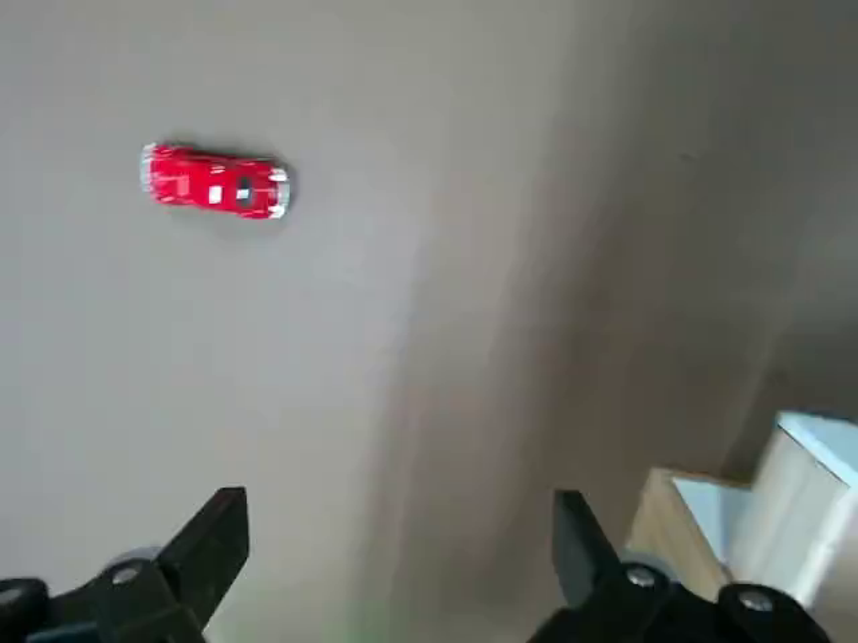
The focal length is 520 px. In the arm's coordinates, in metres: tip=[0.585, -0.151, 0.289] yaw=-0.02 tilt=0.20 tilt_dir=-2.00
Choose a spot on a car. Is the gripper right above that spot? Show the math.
Car: pixel (215, 181)
Going straight down, the gripper lands at: (455, 283)
Gap right in the picture ≈ -0.181 m
Gap up in the picture ≈ 0.083 m
Picture right, in the arm's axes = (cos(yaw), sin(yaw)) = (cos(-0.02), sin(-0.02)) = (1.000, -0.020)
Picture up, in the arm's axes = (-sin(yaw), cos(yaw)) = (0.020, 1.000)
Move = gap right × picture right + gap up × picture up = -0.181 × (1.000, -0.020) + 0.083 × (0.020, 1.000) = (-0.179, 0.087) m
Goal = tip + move = (0.585, -0.151) + (-0.179, 0.087) = (0.406, -0.064) m
Length of the move = √((-0.179)² + 0.087²) = 0.199 m
Lined up (within 0.02 m)? 0.199 ≥ 0.02, so no
